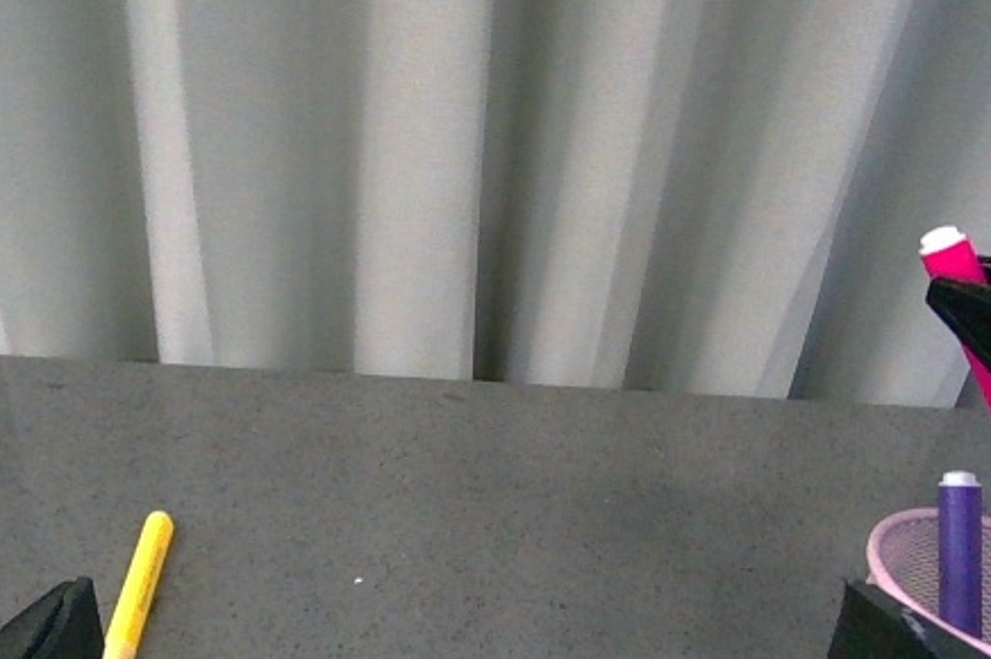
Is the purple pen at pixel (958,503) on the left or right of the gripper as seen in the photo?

right

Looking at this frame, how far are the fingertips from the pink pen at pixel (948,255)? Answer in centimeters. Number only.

26.1

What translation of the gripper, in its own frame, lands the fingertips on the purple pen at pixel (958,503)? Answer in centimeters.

right 23.0, down 14.2, forward 22.5

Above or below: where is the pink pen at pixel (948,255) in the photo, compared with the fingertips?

above

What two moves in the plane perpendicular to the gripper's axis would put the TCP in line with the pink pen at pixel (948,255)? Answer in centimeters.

right 17.2, down 2.6

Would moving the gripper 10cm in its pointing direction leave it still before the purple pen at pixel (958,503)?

yes

